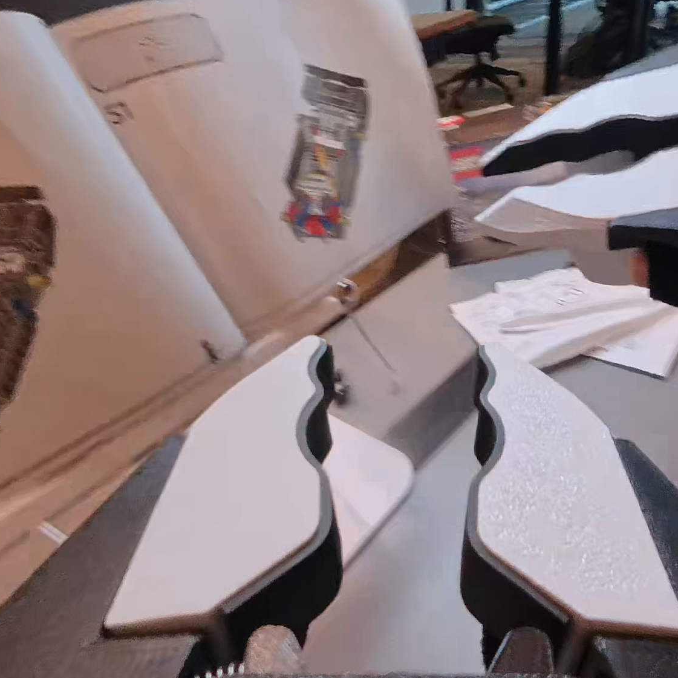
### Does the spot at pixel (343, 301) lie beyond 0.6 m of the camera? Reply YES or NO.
NO

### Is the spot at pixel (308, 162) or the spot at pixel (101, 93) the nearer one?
the spot at pixel (101, 93)

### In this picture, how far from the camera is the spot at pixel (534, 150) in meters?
roughly 0.200 m

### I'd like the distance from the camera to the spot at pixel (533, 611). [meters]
roughly 0.059 m

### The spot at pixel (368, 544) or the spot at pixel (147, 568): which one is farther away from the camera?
the spot at pixel (368, 544)

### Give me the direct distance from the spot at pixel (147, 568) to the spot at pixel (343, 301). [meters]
roughly 0.194 m

